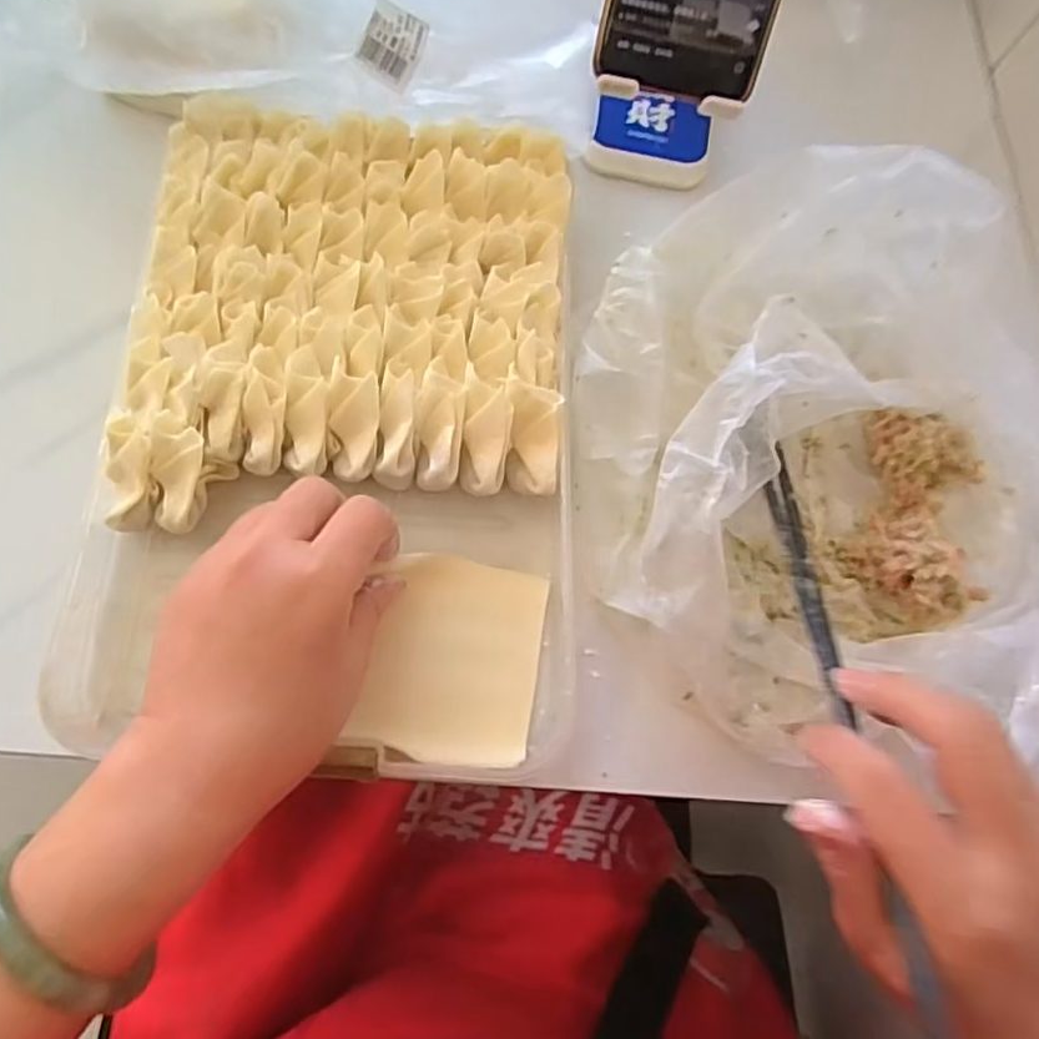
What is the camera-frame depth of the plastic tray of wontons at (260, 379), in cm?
34.4
